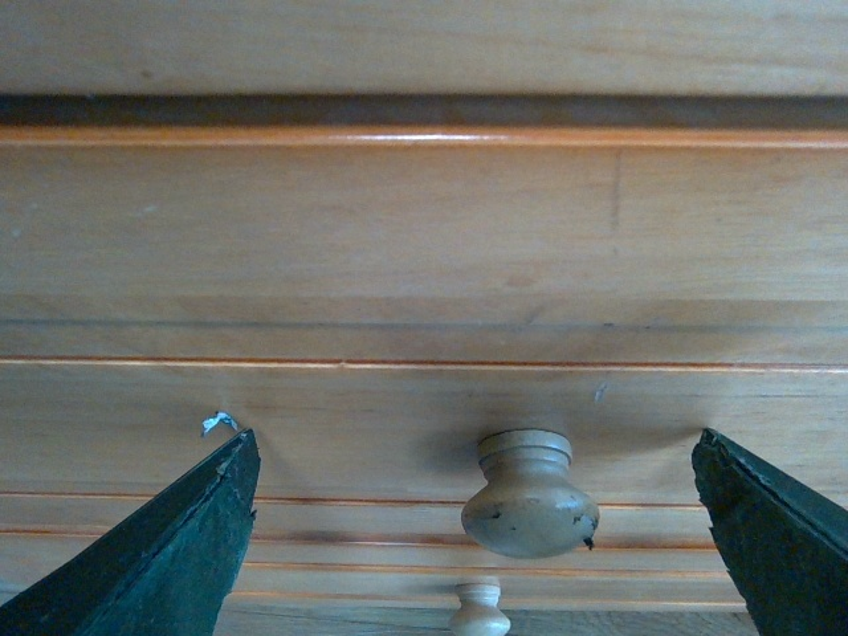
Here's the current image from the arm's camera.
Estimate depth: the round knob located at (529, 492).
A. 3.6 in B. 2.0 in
A. 3.6 in
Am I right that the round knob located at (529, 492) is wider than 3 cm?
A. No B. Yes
A. No
